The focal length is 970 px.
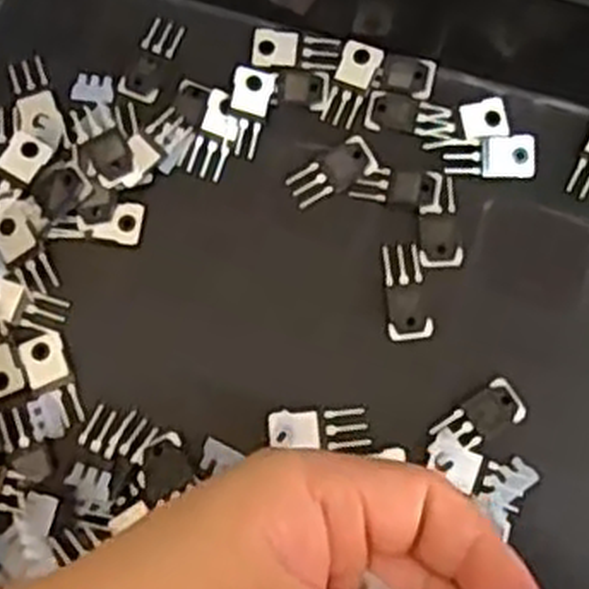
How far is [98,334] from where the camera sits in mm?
361

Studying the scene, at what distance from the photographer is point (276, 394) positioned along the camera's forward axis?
1.166ft

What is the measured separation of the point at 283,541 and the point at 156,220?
157mm

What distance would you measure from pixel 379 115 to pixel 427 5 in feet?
0.163

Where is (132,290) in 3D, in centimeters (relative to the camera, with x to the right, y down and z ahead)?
(-6.0, -0.2, 36.5)

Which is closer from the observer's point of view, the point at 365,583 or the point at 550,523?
the point at 365,583

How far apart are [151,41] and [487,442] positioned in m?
0.200

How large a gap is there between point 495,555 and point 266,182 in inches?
6.69

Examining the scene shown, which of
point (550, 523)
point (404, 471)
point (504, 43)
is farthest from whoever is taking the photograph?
point (504, 43)

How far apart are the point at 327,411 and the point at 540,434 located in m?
0.075

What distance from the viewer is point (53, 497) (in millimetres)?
339

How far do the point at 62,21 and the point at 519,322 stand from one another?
21.6cm

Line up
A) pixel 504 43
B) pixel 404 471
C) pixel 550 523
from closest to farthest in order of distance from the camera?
pixel 404 471
pixel 550 523
pixel 504 43

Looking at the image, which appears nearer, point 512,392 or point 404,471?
point 404,471

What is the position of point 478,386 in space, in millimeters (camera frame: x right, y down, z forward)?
(66, 32, 352)

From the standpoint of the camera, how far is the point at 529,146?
36.5 centimetres

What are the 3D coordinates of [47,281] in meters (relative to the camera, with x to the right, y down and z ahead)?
(-0.090, -0.005, 0.361)

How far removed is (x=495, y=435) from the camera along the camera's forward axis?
347 mm

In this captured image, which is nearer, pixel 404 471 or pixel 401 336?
pixel 404 471

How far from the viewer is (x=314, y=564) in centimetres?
25.3

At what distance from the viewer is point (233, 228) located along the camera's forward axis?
1.215ft

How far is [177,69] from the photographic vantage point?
14.99 inches

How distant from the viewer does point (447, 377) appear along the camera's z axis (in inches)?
13.88
